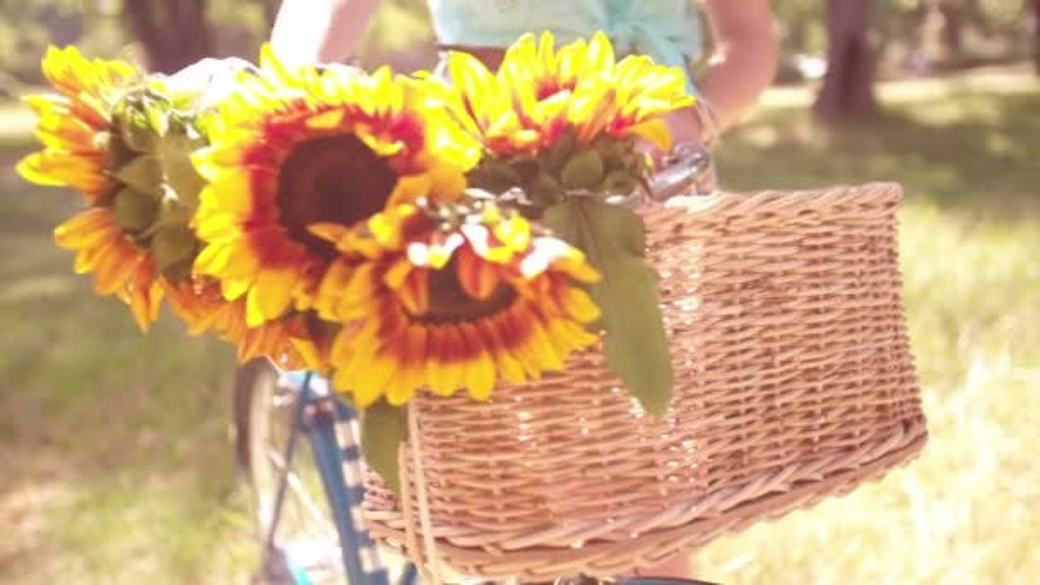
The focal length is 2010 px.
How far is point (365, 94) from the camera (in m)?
1.057
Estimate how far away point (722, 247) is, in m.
1.173
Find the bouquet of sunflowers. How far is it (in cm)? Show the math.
Pixel: (373, 214)
Edge pixels: (19, 168), (640, 240)
Apparent span = √((640 − 19)² + (240 − 168)²) = 625 px
Real span ≈ 33.4 cm
Depth = focal length × real span / apparent span = 2010 × 33.4 / 625 = 107.4 cm
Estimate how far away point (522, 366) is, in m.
1.066
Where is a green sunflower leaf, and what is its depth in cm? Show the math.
Pixel: (621, 295)
Edge pixels: (587, 199), (662, 413)
Apparent span = √((662 − 587)² + (413 − 199)²) = 227 px
Real span ≈ 12.3 cm
Depth = focal length × real span / apparent span = 2010 × 12.3 / 227 = 108.9 cm
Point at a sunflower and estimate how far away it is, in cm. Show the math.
Pixel: (452, 303)
Edge pixels: (319, 310), (585, 293)
Apparent span = √((585 − 319)² + (310 − 293)²) = 267 px
Real span ≈ 14.0 cm
Depth = focal length × real span / apparent span = 2010 × 14.0 / 267 = 105.4 cm
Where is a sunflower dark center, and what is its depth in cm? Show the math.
Pixel: (330, 187)
Edge pixels: (283, 219), (378, 156)
Apparent span = √((378 − 283)² + (219 − 156)²) = 114 px
Real span ≈ 6.1 cm
Depth = focal length × real span / apparent span = 2010 × 6.1 / 114 = 107.6 cm
